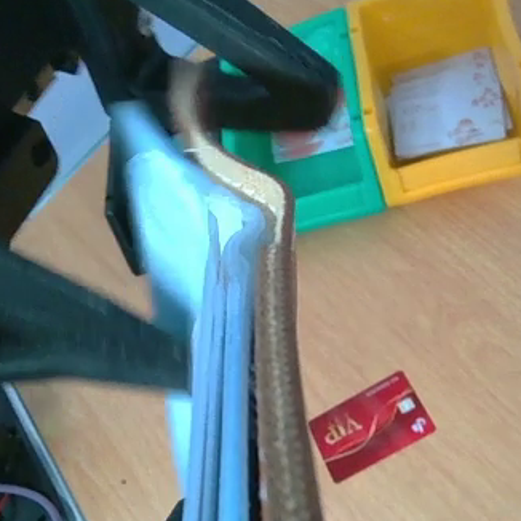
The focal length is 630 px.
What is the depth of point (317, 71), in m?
0.14
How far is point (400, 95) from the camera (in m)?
0.55
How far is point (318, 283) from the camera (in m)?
0.54
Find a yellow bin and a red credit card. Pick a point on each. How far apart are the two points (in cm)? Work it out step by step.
Yellow bin: pixel (427, 19), depth: about 53.3 cm
Red credit card: pixel (385, 419), depth: about 47.0 cm
Offset in the image plane: about 33.3 cm
Depth offset = 53.3 - 47.0 = 6.3 cm
Distance = sqrt(offset in the image plane^2 + depth offset^2) = sqrt(33.3^2 + 6.3^2) = 33.9 cm
